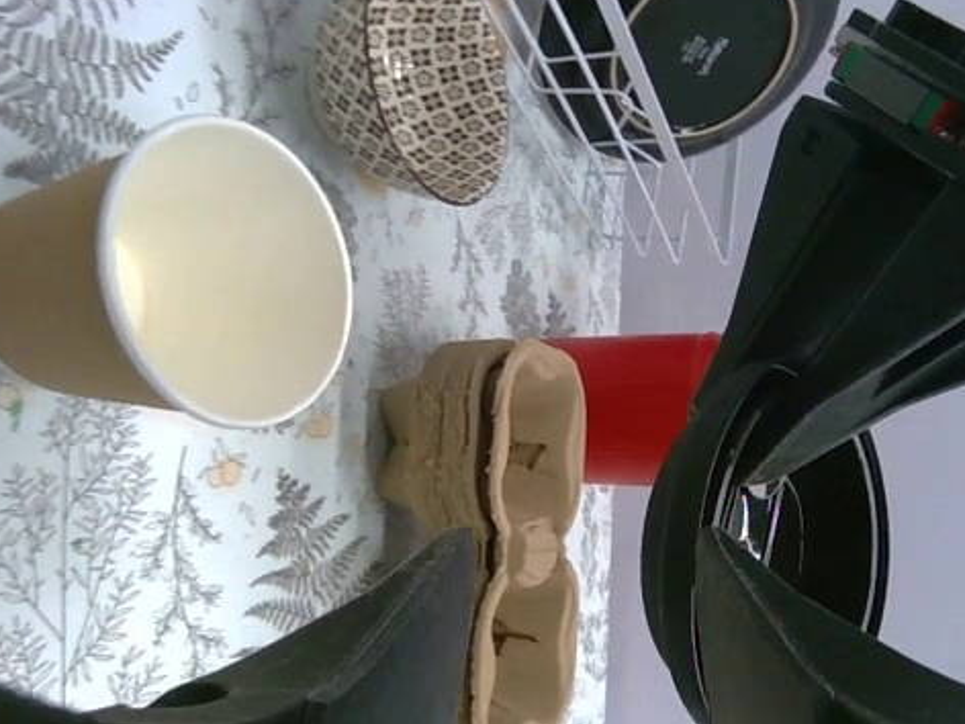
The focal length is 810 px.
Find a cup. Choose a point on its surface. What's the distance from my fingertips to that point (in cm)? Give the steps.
Where the fingertips would meet: at (582, 542), depth ≈ 14.9 cm
Cup: at (176, 275), depth ≈ 28.2 cm
Ahead = object depth − fingertip depth = 28.2 − 14.9 = 13.3 cm
Right of the fingertips ≈ -14.5 cm
Down from the fingertips ≈ -7.7 cm
Total distance = √(ahead² + right² + down²) = √(13.3² + (-14.5)² + (-7.7)²) = 21.1 cm
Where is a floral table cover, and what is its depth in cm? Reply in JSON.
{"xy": [123, 551], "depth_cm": 29.5}
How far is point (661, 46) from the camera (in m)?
0.538
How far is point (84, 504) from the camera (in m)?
0.281
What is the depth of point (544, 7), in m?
0.542
